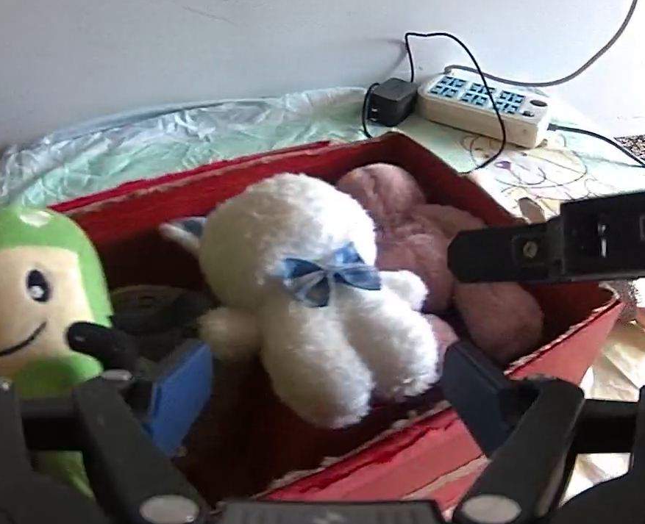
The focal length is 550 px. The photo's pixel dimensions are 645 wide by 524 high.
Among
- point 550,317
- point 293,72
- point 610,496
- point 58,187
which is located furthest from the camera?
point 293,72

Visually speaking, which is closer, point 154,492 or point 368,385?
point 154,492

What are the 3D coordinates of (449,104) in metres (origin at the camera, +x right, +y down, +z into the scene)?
(0.157, -0.193, 0.646)

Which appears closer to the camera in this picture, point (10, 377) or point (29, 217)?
point (10, 377)

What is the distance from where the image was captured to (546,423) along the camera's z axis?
0.085 m

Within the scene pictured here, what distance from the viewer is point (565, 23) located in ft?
2.492

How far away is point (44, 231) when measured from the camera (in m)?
0.204

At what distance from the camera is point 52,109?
1.923 ft

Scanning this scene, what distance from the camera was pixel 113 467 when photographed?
71mm

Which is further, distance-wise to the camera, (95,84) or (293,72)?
(293,72)

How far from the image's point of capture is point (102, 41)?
0.561m

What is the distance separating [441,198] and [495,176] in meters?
0.272

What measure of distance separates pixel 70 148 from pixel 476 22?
1.877 ft

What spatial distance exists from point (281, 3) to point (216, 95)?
14.1cm

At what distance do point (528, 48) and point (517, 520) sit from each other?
84.9cm

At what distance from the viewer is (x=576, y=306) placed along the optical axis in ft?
0.840

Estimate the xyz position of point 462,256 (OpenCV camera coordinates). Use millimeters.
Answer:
(49, -1, 189)

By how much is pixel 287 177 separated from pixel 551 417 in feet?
0.581

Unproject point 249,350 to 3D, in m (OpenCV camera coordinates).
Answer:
(-0.030, 0.037, 0.226)

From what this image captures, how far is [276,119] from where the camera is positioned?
0.640 meters

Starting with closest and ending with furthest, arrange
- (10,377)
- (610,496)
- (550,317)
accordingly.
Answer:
(610,496) → (10,377) → (550,317)

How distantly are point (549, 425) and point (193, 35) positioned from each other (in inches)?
24.46

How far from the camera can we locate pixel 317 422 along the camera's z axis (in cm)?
20.8
